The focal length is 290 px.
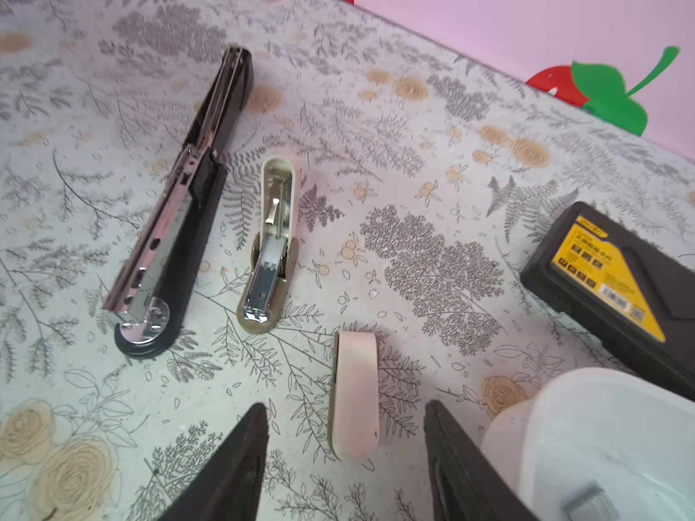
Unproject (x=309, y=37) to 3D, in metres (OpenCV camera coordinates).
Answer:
(-0.049, -0.270, 0.371)

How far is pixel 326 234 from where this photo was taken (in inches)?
9.37

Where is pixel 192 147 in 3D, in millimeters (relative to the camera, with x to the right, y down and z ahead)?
(-124, -85, 232)

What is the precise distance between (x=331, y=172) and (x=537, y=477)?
250 millimetres

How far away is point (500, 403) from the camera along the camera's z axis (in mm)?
192

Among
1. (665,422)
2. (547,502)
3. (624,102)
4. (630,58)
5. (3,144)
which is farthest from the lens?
(624,102)

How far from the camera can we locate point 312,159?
274 mm

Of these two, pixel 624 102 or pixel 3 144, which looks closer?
pixel 3 144

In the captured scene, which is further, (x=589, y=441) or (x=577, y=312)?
(x=577, y=312)

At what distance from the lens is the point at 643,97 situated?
0.342m

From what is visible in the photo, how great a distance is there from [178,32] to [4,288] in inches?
12.57

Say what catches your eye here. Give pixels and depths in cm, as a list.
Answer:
- white tray [535,406]: 13.0 cm
- table [431,158]: 29.0 cm
- staples [587,503]: 16.6 cm
- opened beige stapler [270,252]: 20.0 cm
- closed cream stapler [354,397]: 15.3 cm

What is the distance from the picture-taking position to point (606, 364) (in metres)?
0.210

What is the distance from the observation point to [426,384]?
193mm

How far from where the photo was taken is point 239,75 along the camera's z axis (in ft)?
0.916

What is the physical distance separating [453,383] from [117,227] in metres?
0.268

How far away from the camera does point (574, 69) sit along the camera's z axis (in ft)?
1.183

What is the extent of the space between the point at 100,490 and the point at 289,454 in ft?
0.321
